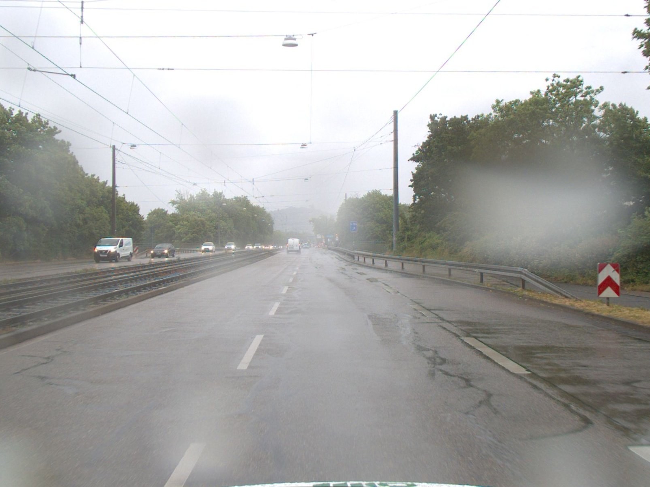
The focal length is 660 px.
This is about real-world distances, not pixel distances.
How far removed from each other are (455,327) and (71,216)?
52.6 metres

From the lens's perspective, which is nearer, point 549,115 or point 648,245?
point 648,245

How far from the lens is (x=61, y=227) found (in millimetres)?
58063

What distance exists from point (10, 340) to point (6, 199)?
49.8 metres

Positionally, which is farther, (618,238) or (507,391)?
(618,238)

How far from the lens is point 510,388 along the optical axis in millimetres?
7202

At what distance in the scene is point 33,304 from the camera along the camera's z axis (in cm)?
1579

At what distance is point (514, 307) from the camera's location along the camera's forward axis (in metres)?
16.0

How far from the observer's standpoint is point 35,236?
178 ft

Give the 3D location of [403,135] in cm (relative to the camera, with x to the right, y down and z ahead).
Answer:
(713, -940, 5959)

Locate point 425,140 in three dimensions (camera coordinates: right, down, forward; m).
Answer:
(7.51, -7.32, 48.66)

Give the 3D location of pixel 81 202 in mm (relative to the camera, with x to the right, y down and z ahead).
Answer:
(-22227, -3538, 60083)

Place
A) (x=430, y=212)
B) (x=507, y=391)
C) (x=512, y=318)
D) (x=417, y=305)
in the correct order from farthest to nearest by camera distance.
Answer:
(x=430, y=212) > (x=417, y=305) > (x=512, y=318) > (x=507, y=391)

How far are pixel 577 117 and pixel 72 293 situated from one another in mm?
29254

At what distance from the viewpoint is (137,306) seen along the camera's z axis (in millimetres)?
15580

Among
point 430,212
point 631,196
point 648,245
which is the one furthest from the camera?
point 430,212

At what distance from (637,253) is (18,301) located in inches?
732

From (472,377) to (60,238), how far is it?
190 feet

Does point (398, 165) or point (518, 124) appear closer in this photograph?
point (518, 124)

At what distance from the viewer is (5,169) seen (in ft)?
169

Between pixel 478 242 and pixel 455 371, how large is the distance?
27424mm

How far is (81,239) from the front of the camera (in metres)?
63.1

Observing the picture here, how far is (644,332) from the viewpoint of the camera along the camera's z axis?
1186 centimetres
